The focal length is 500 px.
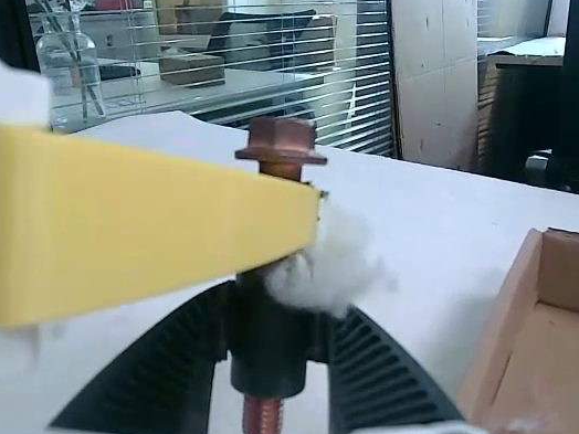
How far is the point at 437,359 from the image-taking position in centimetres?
22.8

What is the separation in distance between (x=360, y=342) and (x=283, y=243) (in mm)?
28

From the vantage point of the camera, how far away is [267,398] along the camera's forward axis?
0.121 m

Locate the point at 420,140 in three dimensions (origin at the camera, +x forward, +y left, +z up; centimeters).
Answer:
(110.1, -28.9, 16.9)

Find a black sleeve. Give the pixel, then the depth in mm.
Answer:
(271,332), 120 mm

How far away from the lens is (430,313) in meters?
0.262

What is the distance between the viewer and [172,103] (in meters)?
0.919

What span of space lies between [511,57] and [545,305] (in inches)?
51.82

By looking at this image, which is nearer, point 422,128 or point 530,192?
point 530,192

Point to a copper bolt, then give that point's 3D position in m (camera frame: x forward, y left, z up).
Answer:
(282, 145), at (0.121, 0.002, 0.018)

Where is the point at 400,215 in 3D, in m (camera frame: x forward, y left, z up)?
(0.378, -0.084, 0.001)

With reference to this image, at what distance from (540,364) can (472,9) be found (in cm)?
121.5

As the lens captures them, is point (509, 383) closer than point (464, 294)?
Yes

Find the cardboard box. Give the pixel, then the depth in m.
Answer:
[556,317], 0.248 m

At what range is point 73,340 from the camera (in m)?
0.249

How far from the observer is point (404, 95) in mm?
1011

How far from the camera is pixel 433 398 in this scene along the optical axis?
0.290 ft

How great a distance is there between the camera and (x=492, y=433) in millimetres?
185

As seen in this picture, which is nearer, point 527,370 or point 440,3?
point 527,370

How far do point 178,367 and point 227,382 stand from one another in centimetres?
13.0
